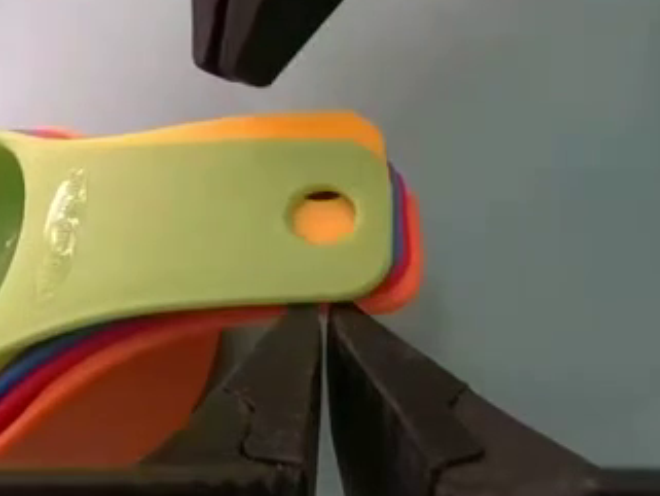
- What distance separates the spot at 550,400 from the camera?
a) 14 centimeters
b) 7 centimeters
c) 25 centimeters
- a) 14 centimeters
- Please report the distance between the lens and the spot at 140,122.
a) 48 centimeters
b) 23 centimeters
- b) 23 centimeters
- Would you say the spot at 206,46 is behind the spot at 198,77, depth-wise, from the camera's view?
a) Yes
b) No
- b) No
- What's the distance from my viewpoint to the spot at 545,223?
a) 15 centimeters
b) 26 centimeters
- a) 15 centimeters
